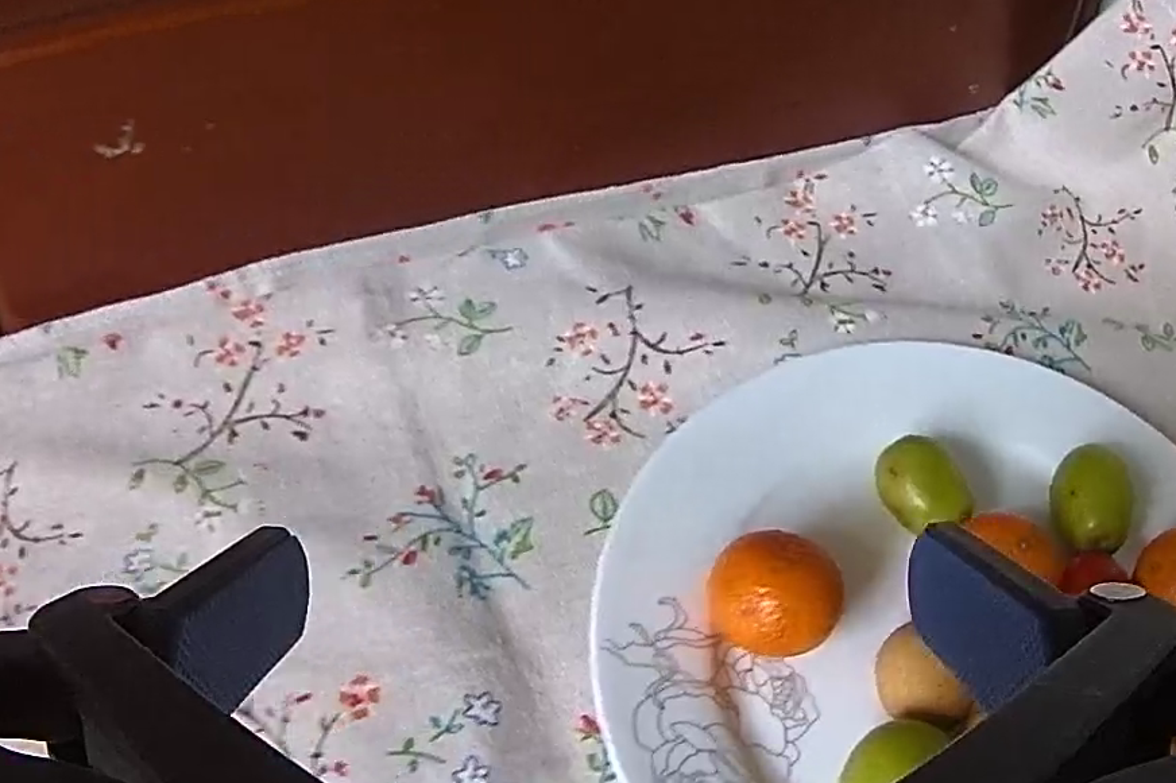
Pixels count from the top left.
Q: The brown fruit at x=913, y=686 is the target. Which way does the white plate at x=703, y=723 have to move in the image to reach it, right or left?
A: right
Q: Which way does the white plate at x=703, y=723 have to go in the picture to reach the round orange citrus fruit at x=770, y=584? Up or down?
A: up
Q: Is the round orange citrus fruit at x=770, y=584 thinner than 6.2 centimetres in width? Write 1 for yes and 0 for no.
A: 1
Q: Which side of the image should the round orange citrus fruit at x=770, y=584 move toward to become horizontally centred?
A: left
